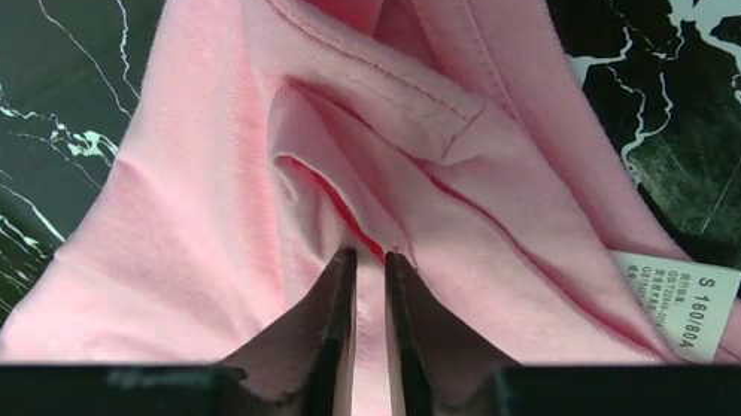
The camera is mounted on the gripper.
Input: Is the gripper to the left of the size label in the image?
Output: Yes
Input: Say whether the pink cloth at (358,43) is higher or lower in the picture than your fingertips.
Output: In the picture, the pink cloth at (358,43) appears higher than the fingertips.
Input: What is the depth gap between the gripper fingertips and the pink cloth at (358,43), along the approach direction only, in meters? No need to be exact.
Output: I'd say 0.01 metres.
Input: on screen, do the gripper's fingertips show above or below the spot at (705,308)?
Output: The gripper's fingertips appear above the spot at (705,308) in the photo.
